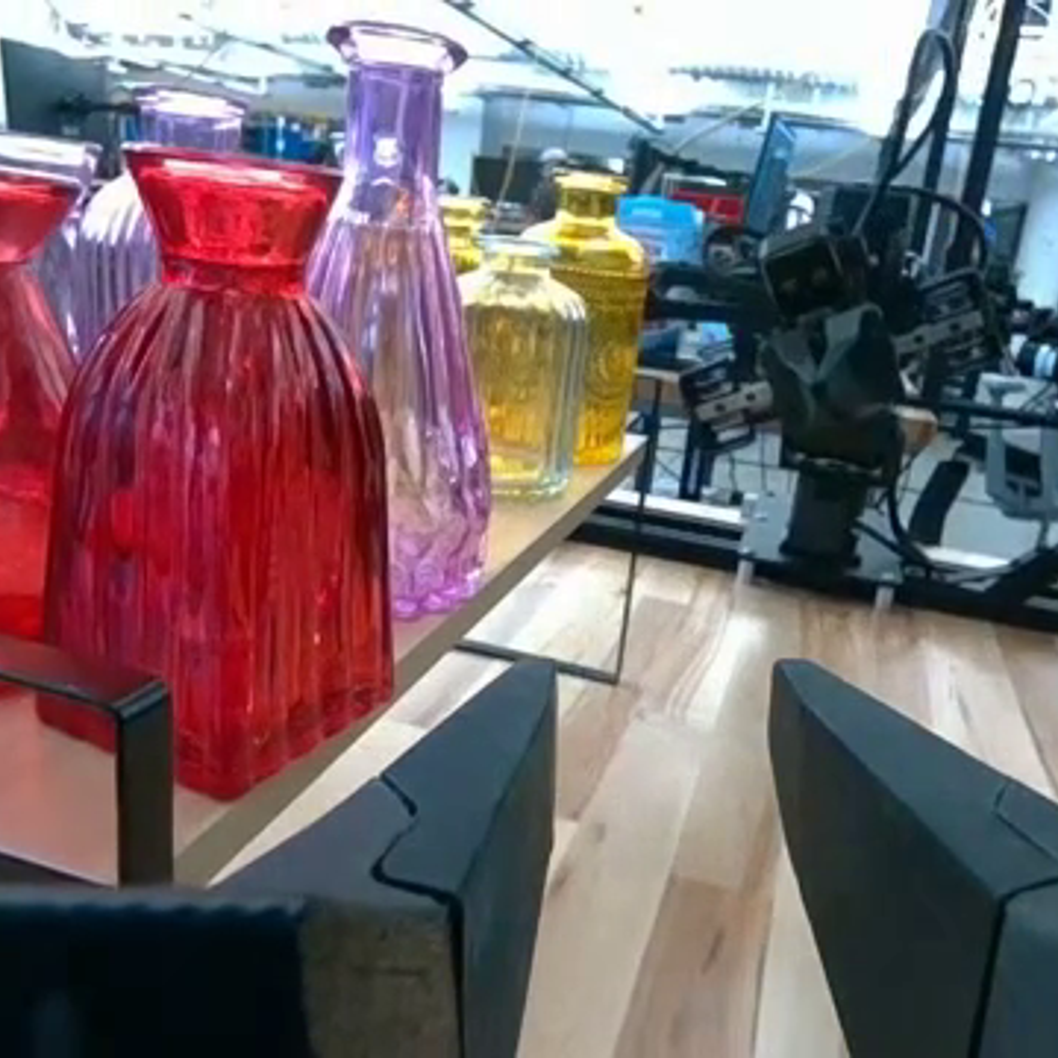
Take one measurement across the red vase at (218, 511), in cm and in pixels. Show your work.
Physical size: about 11.2 cm
Edge pixels: (218, 157), (218, 794)
Size in the image = 794 - 157 = 637 px
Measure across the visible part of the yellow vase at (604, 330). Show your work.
Physical size: about 11.2 cm
Edge pixels: (569, 173), (625, 423)
Size in the image = sqrt((625 - 569)^2 + (423 - 173)^2) = 256 px
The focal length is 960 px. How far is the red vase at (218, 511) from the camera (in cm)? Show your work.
Distance from the camera = focal length * physical size / size in the image = 960 * 11.2 / 637 = 16.9 cm
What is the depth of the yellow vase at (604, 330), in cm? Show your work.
Distance from the camera = focal length * physical size / size in the image = 960 * 11.2 / 256 = 42.0 cm
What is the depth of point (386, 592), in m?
0.206
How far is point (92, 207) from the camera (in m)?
0.269
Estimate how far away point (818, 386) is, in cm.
52.7
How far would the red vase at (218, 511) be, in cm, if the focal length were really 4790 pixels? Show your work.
Distance from the camera = focal length * physical size / size in the image = 4790 * 11.2 / 637 = 84.2 cm
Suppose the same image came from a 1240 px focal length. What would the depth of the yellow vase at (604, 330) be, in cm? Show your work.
Distance from the camera = focal length * physical size / size in the image = 1240 * 11.2 / 256 = 54.2 cm
